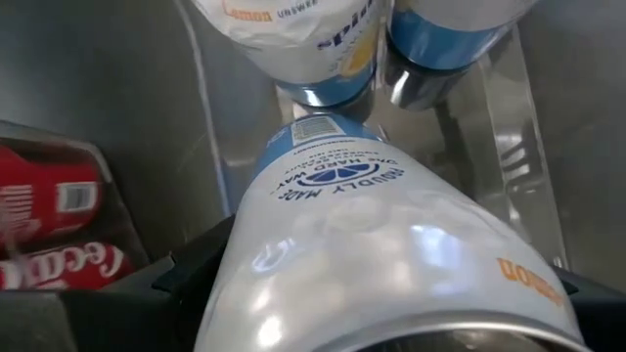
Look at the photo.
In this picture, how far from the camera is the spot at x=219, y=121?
8.6 in.
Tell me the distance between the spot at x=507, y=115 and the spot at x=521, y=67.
1.1 in.
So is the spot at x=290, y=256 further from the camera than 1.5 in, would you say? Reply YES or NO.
YES.
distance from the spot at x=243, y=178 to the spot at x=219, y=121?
1.7 in.
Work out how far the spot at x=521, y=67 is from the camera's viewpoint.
7.3 in.
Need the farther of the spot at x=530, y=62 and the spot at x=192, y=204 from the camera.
The spot at x=192, y=204.
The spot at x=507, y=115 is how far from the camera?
7.4 in.
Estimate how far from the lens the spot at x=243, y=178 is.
8.5 in.
